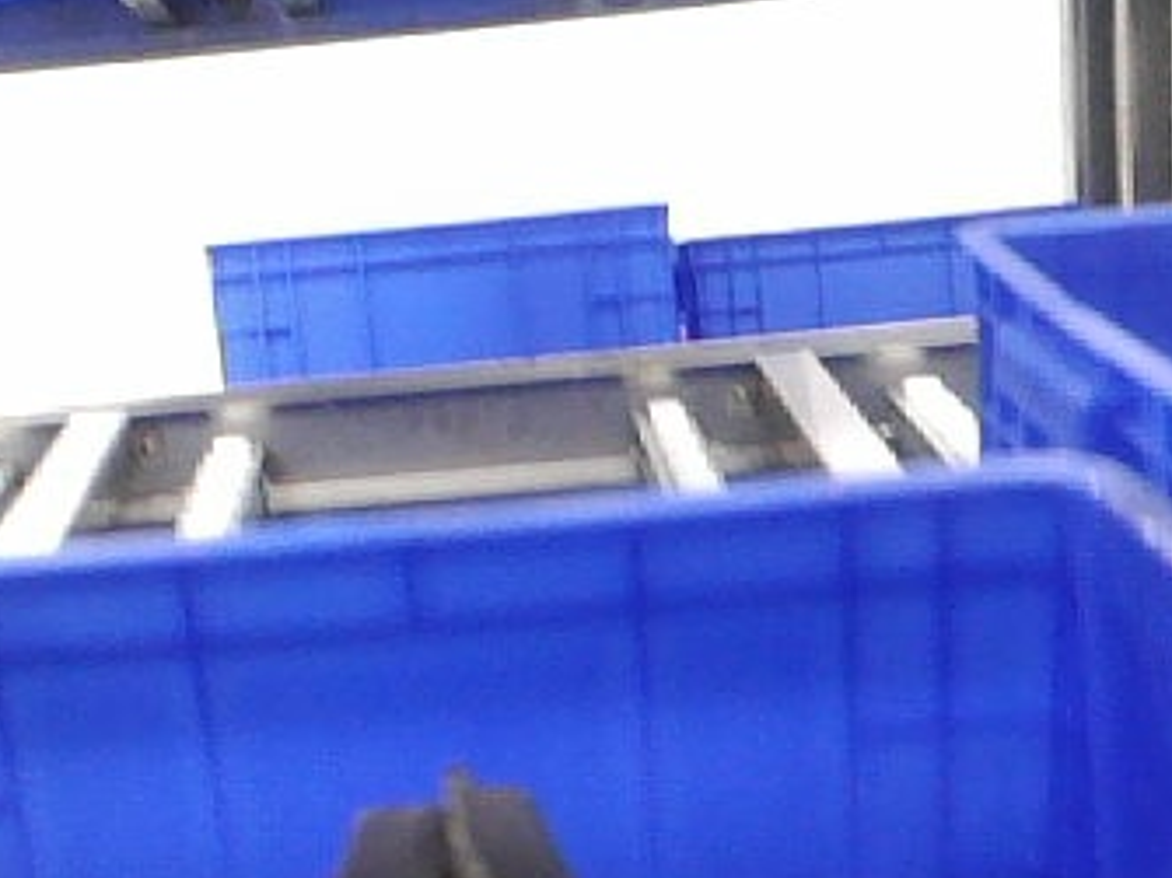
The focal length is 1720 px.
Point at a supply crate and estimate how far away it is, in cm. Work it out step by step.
Location: (530, 285)
Endpoints: (219, 315), (672, 273)
Apparent size = sqrt((672 - 219)**2 + (315 - 273)**2) = 455 px
Actual size ~ 41.8 cm
Distance = focal length * actual size / apparent size = 1720 * 41.8 / 455 = 158.0 cm
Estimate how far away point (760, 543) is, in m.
0.53
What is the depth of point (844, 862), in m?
0.56
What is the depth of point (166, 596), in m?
0.53
